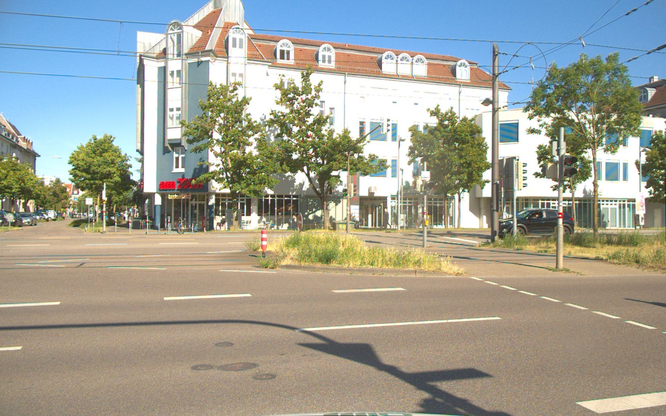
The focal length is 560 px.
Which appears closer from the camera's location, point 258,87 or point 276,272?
point 276,272

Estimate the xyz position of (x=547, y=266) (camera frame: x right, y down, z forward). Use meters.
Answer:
(5.55, 1.56, 14.85)

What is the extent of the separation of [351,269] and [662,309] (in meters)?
6.36

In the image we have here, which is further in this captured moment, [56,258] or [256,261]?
[56,258]

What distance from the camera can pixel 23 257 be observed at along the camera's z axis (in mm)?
17828

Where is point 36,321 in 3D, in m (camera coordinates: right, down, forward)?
(-4.01, 1.48, 7.44)

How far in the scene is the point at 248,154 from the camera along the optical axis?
40.0 m

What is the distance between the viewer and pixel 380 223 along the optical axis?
56499mm

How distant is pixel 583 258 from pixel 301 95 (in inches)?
1211

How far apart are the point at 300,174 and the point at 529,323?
143 feet

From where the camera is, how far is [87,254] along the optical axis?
18969 mm

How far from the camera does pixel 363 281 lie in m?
11.6

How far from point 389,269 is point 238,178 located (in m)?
28.4

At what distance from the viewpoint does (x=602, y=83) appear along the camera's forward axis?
25.0 meters

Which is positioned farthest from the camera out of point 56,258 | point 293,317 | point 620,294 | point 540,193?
point 540,193

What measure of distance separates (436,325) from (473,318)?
85 cm

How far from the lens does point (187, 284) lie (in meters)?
11.0

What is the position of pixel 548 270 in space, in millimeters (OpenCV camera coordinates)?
(5301, 1583, 14162)

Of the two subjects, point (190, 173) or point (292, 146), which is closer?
point (292, 146)

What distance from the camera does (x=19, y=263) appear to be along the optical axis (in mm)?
15567

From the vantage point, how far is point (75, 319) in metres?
7.58

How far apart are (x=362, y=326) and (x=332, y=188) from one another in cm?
4444

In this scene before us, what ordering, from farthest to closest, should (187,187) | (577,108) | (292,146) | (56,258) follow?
(187,187) > (292,146) > (577,108) > (56,258)
